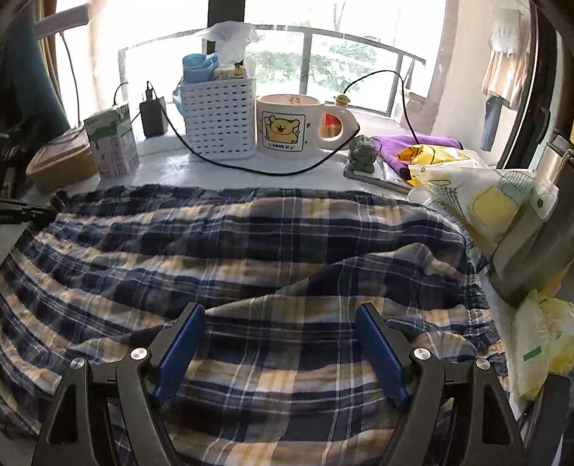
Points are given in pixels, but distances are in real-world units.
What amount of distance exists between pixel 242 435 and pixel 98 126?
37.0cm

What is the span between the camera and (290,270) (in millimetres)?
130

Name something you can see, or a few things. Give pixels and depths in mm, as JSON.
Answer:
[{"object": "tabletop", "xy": [176, 163], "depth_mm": 302}, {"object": "pants", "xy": [244, 242], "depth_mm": 141}]

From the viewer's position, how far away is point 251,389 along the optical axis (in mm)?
90

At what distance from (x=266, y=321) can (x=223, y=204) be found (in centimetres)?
9.0

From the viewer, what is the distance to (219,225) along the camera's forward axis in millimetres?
148

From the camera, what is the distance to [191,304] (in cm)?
10.0

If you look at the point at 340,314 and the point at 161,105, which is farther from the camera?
the point at 161,105

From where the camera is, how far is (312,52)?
139.0cm

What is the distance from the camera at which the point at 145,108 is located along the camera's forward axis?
292 mm

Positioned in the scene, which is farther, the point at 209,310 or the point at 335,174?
the point at 335,174

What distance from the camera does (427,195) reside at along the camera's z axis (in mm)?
205

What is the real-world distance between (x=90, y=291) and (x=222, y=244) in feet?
0.38

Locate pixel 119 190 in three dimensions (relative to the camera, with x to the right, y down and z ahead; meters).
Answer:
(-0.181, -0.049, 0.202)

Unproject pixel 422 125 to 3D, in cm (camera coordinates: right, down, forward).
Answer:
(114.1, -91.4, 157.8)

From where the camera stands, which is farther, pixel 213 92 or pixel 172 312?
pixel 213 92

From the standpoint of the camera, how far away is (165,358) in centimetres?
6.5

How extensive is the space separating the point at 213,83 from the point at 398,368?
305 mm
